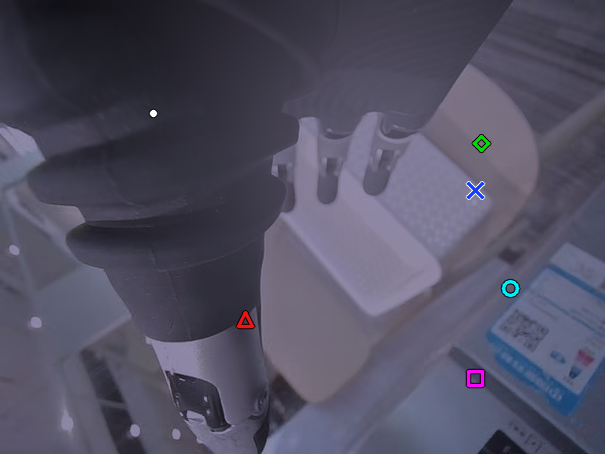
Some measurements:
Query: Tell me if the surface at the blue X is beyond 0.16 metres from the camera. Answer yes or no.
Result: Yes
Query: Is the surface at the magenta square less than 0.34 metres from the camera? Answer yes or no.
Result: Yes
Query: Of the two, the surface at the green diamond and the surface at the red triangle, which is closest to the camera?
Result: The surface at the red triangle
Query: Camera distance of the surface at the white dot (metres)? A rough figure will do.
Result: 0.04 metres
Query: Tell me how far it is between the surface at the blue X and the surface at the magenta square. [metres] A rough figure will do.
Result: 0.25 metres
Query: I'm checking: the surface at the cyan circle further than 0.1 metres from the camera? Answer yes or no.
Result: Yes
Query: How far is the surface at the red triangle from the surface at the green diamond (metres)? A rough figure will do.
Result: 0.38 metres
